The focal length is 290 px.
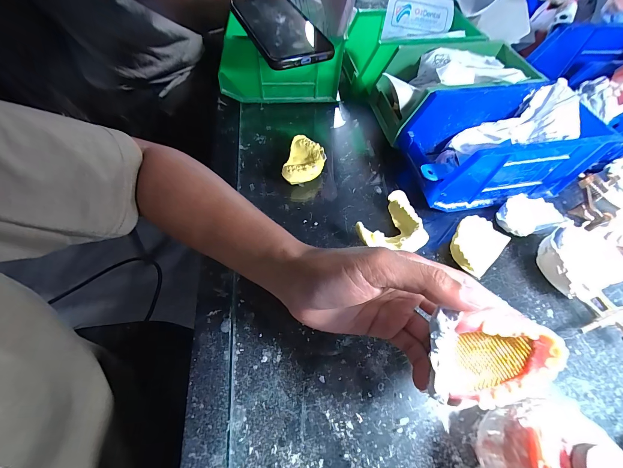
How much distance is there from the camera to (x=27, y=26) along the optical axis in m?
0.705

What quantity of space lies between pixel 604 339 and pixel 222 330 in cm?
33.6

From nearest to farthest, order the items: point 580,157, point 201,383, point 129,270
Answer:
point 201,383
point 580,157
point 129,270

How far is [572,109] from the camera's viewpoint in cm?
28.5

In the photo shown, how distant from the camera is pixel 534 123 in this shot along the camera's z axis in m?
0.314

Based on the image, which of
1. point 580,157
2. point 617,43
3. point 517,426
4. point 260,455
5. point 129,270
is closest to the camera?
point 517,426

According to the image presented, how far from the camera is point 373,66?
1.151 ft

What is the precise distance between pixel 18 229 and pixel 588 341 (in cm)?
47.9

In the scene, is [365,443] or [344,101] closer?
[365,443]

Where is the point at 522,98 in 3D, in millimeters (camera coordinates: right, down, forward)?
(229, -147, 309)

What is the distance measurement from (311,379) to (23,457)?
21.1 cm

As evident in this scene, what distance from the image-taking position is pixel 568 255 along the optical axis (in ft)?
0.825

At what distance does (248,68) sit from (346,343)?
35.9 cm

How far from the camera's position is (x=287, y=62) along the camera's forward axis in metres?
0.307

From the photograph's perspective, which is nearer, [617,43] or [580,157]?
[580,157]

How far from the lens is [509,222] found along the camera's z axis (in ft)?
0.953

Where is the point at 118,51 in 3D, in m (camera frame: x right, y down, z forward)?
(-0.484, -0.459, 0.717)

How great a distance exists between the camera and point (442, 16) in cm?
38.8

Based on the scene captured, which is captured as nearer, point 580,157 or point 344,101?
point 580,157

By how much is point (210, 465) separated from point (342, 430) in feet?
0.313

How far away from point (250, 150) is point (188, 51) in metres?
0.598

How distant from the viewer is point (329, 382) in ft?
0.743

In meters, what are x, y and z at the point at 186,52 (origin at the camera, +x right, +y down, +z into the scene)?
(-0.332, -0.482, 0.756)
